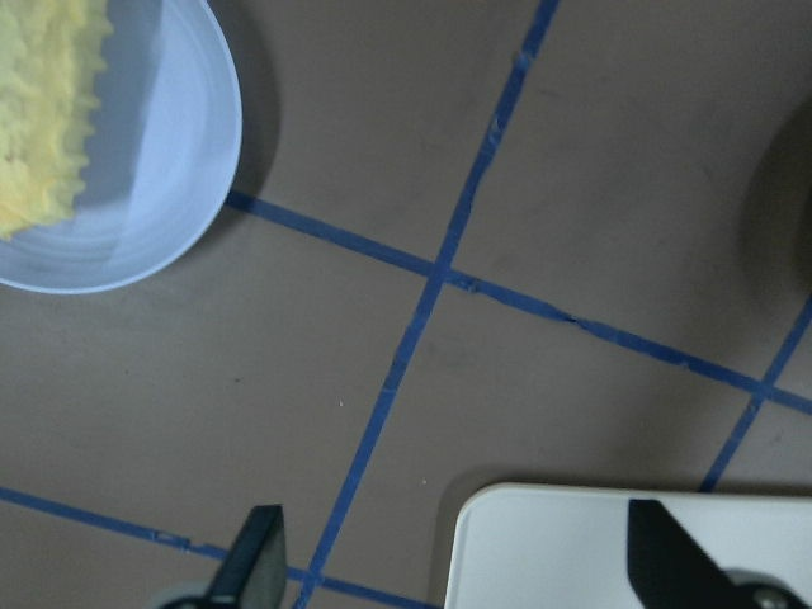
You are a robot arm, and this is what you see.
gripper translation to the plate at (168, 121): left 5.7 inches, then up 5.5 inches, then forward 7.1 inches
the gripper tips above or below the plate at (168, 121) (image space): below
